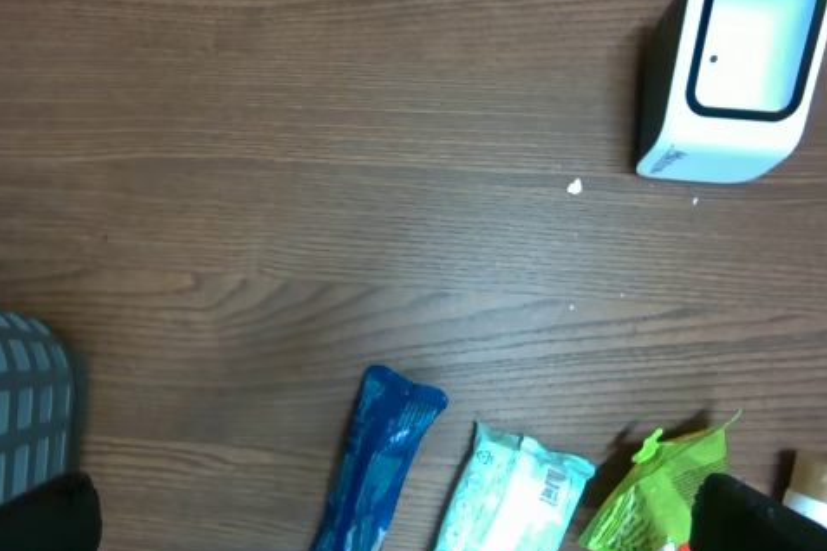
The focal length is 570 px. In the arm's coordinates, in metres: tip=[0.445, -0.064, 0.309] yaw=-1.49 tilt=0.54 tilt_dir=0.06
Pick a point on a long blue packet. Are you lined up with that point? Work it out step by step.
Long blue packet: pixel (403, 406)
Where the gripper would land: (379, 392)
Gap right in the image ≈ 0.015 m
Gap up in the image ≈ -0.008 m
Image right, in the arm's axes = (cos(yaw), sin(yaw)) = (cos(-1.49), sin(-1.49)) = (0.081, -0.997)
Image up, in the arm's axes = (-sin(yaw), cos(yaw)) = (0.997, 0.081)
Move = gap right * image right + gap up * image up = 0.015 * (0.081, -0.997) + (-0.008) * (0.997, 0.081) = (-0.007, -0.016) m
New position = tip + move = (0.445, -0.064) + (-0.007, -0.016) = (0.438, -0.080) m
Distance to move = sqrt((-0.007)^2 + (-0.016)^2) = 0.017 m
Lined up (within 0.02 m)? 0.017 < 0.02, so yes
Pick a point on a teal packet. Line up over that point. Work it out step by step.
Teal packet: pixel (520, 484)
Where the gripper would land: (379, 392)
Gap right in the image ≈ 0.093 m
Gap up in the image ≈ -0.060 m
Image right, in the arm's axes = (cos(yaw), sin(yaw)) = (cos(-1.49), sin(-1.49)) = (0.081, -0.997)
Image up, in the arm's axes = (-sin(yaw), cos(yaw)) = (0.997, 0.081)
Move = gap right * image right + gap up * image up = 0.093 * (0.081, -0.997) + (-0.060) * (0.997, 0.081) = (-0.052, -0.098) m
New position = tip + move = (0.445, -0.064) + (-0.052, -0.098) = (0.393, -0.162) m
Distance to move = sqrt((-0.052)^2 + (-0.098)^2) = 0.111 m
Already lined up (within 0.02 m)? 0.111 >= 0.02, so no
